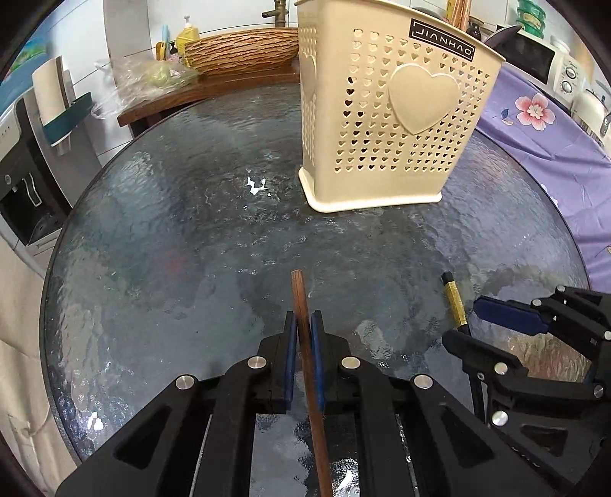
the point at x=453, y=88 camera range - 98mm
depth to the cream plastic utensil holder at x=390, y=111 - 114mm
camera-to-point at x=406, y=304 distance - 139mm
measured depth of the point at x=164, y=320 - 127mm
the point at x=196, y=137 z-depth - 265mm
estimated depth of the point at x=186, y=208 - 183mm
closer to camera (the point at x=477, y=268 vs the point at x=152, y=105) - The point at x=477, y=268
